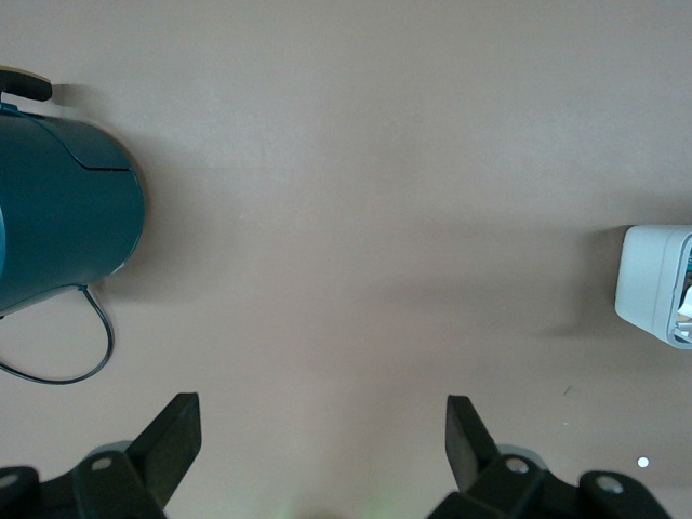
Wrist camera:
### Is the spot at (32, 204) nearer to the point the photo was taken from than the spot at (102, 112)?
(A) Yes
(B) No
A

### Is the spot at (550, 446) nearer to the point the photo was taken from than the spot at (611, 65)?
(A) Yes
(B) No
B

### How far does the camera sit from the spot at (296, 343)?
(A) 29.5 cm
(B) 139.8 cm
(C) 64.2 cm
C

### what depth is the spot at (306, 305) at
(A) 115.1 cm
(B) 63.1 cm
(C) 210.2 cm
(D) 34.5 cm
B

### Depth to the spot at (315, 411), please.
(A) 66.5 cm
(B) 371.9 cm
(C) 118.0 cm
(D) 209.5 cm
A

